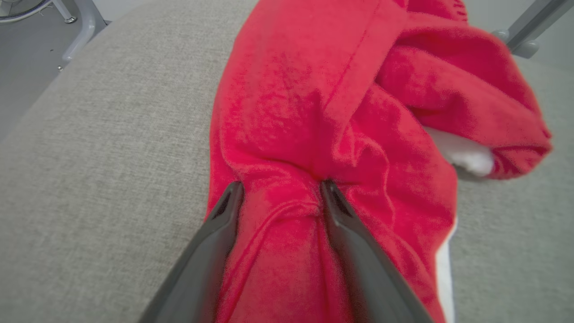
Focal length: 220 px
Operator: Tell me the distance from the viewpoint to point (354, 256). Round it.
Robot: 7 cm.
